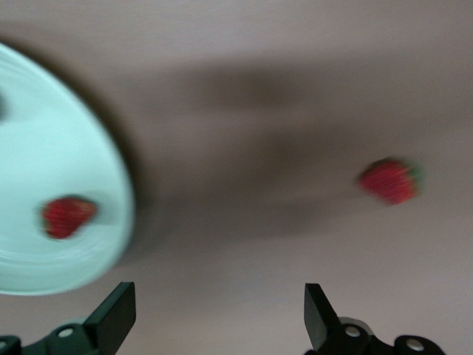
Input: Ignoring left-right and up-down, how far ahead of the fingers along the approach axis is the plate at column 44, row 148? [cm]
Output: Estimated 4 centimetres.
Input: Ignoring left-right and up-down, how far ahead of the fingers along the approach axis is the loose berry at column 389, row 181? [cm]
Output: Estimated 5 centimetres.
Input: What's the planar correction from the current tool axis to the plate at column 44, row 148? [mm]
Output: To center the plate at column 44, row 148 on the tool axis, the gripper moves 126 millimetres to the left and 82 millimetres up.
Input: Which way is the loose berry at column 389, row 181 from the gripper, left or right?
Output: I'm going with right.
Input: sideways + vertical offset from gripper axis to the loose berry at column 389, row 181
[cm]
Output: The gripper should go 12 centimetres to the right and 6 centimetres up.
